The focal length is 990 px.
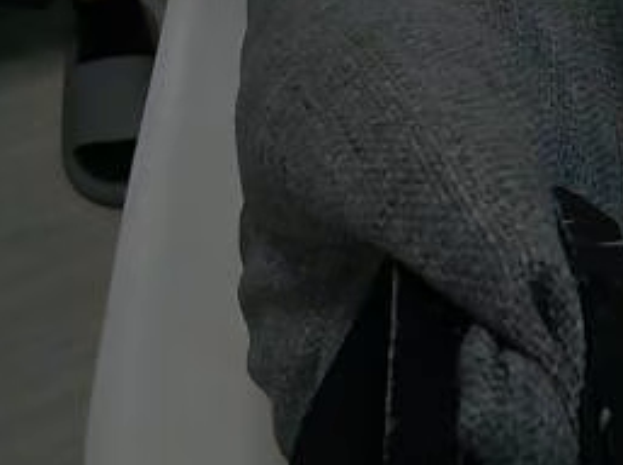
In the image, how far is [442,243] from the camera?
0.080 metres

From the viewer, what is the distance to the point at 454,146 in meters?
0.085

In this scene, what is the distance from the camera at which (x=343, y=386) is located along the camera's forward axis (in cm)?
7.8

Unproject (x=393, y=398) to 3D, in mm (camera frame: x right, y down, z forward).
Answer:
(6, 12, 74)

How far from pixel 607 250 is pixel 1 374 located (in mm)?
936

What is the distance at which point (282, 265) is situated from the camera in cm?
11.9

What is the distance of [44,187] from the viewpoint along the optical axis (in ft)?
3.484

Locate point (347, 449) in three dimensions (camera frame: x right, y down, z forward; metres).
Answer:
(0.003, 0.015, 0.073)

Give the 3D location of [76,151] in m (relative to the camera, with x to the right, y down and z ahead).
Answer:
(-0.233, -0.083, 1.041)

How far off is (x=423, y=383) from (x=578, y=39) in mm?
60

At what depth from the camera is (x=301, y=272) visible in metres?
0.115

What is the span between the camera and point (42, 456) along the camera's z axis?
924 mm

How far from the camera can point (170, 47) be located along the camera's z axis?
52.4cm

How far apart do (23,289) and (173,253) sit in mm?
543

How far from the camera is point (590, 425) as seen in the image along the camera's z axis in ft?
0.239

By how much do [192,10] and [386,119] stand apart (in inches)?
17.68

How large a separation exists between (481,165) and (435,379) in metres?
0.019
